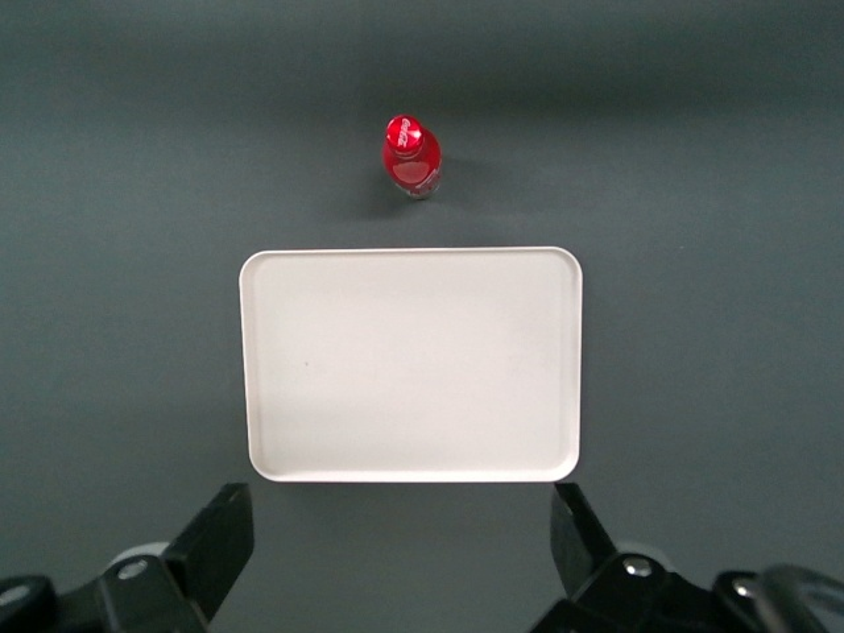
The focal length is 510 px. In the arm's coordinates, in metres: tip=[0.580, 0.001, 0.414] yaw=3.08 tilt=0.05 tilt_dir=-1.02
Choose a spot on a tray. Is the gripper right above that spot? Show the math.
Tray: pixel (400, 363)
Where the gripper would land: (431, 331)
Error right in the image ≈ -0.036 m
Error up in the image ≈ -0.036 m
Image right, in the arm's axes = (cos(yaw), sin(yaw)) = (cos(3.08), sin(3.08)) = (-0.998, 0.062)
Image up, in the arm's axes = (-sin(yaw), cos(yaw)) = (-0.062, -0.998)
Move = error right × image right + error up × image up = -0.036 × (-0.998, 0.062) + (-0.036) × (-0.062, -0.998) = (0.038, 0.034) m
Target = tip + move = (0.580, 0.001) + (0.038, 0.034) = (0.618, 0.035) m
Distance to move = √(0.038² + 0.034²) = 0.051 m
Lined up (within 0.02 m)? 0.051 ≥ 0.02, so no
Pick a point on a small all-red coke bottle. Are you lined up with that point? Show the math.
Small all-red coke bottle: pixel (412, 154)
Where the gripper would land: (431, 331)
Error right in the image ≈ -0.009 m
Error up in the image ≈ 0.162 m
Image right, in the arm's axes = (cos(yaw), sin(yaw)) = (cos(3.08), sin(3.08)) = (-0.998, 0.062)
Image up, in the arm's axes = (-sin(yaw), cos(yaw)) = (-0.062, -0.998)
Move = error right × image right + error up × image up = -0.009 × (-0.998, 0.062) + 0.162 × (-0.062, -0.998) = (-0.001, -0.162) m
Target = tip + move = (0.580, 0.001) + (-0.001, -0.162) = (0.579, -0.161) m
Distance to move = √((-0.001)² + (-0.162)²) = 0.162 m
Lined up (within 0.02 m)? 0.162 ≥ 0.02, so no
